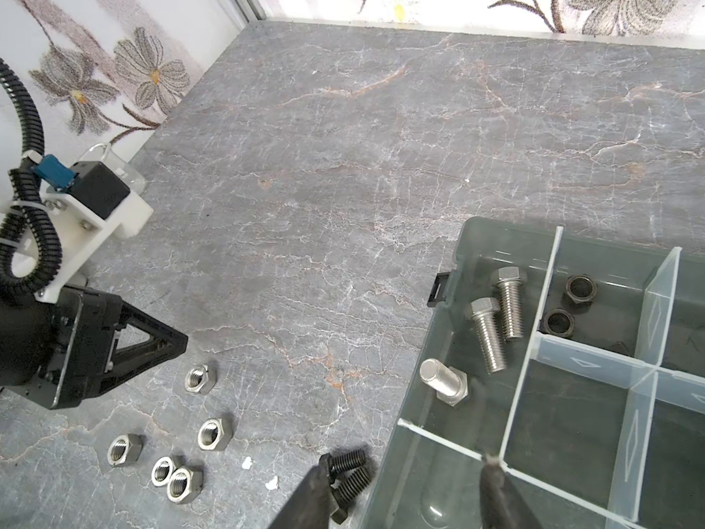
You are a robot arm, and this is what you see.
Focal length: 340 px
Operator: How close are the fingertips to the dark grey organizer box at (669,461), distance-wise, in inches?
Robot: 8.0in away.
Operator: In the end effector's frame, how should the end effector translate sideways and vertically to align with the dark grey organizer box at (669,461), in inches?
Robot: The alignment correction needed for the dark grey organizer box at (669,461) in gripper coordinates is 6.4in to the right and 3.5in down.
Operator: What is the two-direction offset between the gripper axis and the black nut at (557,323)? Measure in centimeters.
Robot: To center the black nut at (557,323) on the tool axis, the gripper moves 11.6cm to the right and 4.4cm down.
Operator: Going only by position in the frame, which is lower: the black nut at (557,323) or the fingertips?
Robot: The fingertips are lower in the frame.
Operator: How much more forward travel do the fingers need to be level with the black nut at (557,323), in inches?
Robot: That'd be 6.1in.
